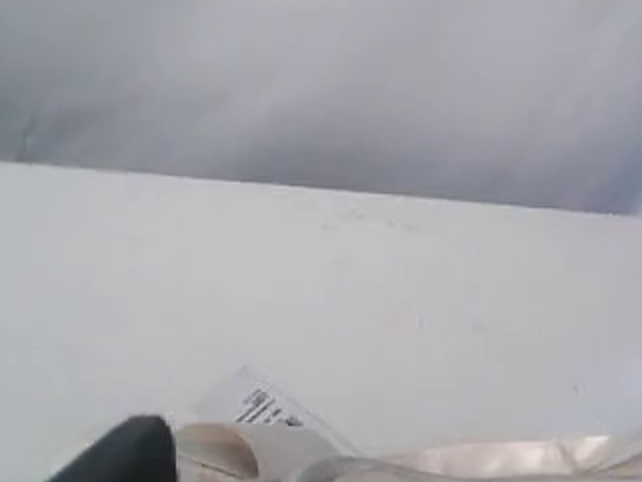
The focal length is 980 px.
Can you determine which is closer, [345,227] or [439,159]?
[345,227]

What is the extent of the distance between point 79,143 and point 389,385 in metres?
0.276

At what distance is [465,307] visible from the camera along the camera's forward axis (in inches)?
26.76

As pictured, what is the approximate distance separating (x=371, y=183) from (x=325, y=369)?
273 millimetres

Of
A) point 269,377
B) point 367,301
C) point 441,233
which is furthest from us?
point 441,233

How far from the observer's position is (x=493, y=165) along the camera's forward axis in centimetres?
85.7

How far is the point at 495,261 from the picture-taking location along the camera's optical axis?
0.744 meters

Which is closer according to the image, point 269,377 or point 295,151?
point 269,377

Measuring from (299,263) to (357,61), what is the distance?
0.535ft

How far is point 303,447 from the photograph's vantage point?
0.306 metres

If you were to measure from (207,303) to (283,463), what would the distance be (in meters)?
0.298

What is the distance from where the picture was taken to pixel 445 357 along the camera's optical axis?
0.626 metres

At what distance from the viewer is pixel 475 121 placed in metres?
0.805

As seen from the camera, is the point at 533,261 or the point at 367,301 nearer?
the point at 367,301

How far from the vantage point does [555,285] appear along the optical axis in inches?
29.77

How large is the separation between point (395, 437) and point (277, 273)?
5.37 inches

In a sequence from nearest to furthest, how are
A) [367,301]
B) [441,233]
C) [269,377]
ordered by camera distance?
[269,377], [367,301], [441,233]

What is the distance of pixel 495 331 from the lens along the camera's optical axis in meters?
0.670

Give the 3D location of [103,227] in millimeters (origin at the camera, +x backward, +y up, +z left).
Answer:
(-594, 8, 125)

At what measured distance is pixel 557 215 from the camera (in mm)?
855

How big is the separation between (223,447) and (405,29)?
18.11 inches

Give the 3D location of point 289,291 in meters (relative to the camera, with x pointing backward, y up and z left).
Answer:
(-0.617, -0.031, 0.019)

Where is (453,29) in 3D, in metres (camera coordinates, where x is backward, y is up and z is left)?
(-0.717, 0.157, -0.097)
